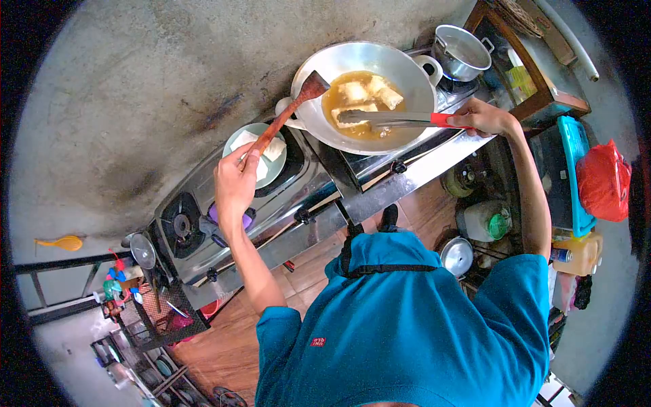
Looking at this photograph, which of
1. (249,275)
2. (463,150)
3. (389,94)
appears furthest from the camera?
(463,150)

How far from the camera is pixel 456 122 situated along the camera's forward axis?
0.966 feet

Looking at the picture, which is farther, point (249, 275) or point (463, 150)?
point (463, 150)

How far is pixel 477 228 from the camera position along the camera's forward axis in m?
1.10

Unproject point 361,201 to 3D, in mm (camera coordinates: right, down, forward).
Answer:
(119, -17, 708)

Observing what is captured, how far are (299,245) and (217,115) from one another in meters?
0.51

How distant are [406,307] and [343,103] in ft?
1.77

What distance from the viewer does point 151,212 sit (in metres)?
0.68

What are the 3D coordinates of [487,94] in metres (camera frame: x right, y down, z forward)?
(0.656, -0.461, 0.565)

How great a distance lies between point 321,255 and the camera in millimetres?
1443

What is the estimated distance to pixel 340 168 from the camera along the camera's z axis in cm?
66.5

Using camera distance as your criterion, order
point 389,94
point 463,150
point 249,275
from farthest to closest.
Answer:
point 463,150 > point 389,94 > point 249,275

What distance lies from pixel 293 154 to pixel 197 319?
887 millimetres

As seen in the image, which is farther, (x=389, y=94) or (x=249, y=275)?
(x=389, y=94)

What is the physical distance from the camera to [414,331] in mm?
203

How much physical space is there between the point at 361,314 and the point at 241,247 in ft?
0.70

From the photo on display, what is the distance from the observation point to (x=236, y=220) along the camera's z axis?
28.8 centimetres

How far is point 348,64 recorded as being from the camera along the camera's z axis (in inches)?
19.65

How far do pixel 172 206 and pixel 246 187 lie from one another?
24.06 inches

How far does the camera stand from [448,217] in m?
1.35

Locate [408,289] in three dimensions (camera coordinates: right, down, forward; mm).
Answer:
(141, 145, 323)

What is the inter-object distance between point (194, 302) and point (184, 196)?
524 millimetres
